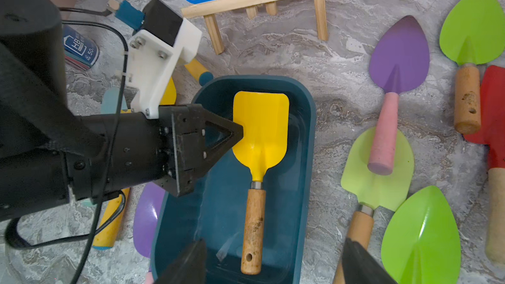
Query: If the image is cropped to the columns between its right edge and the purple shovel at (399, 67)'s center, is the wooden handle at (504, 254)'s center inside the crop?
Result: yes
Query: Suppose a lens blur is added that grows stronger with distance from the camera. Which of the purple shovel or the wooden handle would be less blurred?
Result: the wooden handle
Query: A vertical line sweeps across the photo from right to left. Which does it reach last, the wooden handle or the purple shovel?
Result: the purple shovel
